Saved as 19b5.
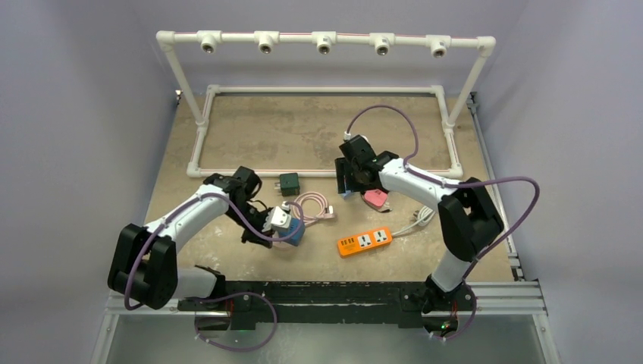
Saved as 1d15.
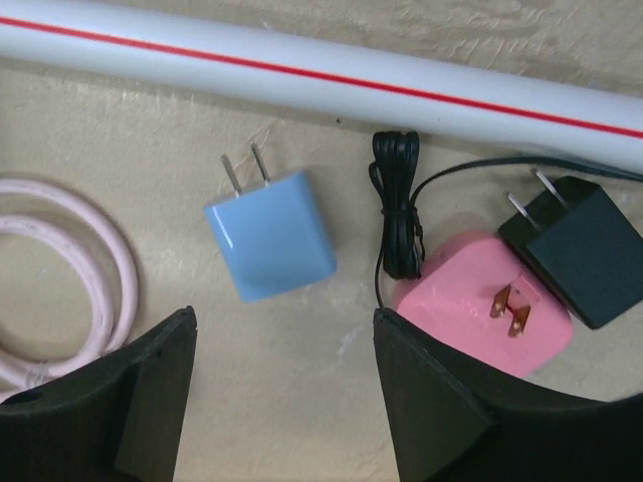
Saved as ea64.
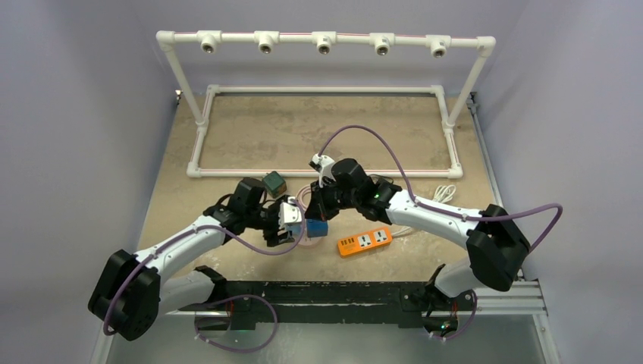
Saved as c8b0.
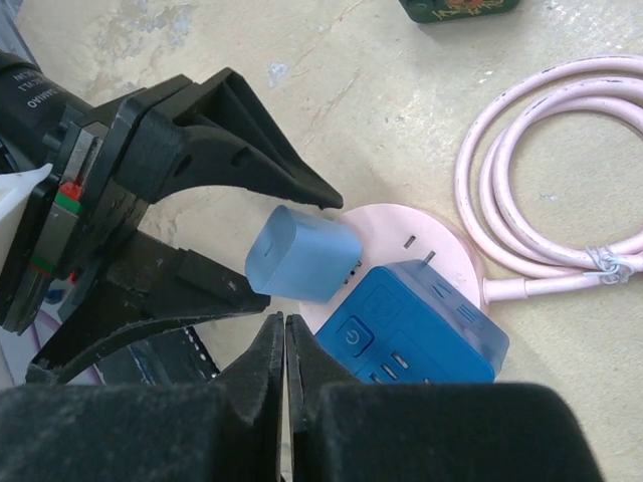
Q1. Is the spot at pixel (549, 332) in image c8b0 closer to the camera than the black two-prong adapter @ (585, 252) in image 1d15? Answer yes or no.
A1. no

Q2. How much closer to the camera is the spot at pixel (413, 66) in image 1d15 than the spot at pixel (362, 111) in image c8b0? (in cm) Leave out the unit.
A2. 12.1

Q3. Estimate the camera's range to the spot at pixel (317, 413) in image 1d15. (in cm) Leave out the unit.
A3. 22.1

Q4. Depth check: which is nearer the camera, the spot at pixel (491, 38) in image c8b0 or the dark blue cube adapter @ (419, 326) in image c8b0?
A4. dark blue cube adapter @ (419, 326) in image c8b0

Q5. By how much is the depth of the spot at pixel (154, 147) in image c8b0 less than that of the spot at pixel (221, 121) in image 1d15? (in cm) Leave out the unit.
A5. 6.9

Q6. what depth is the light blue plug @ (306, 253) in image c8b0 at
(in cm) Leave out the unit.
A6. 20.2

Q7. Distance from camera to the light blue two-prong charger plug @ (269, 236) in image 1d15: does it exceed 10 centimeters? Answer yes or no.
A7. yes

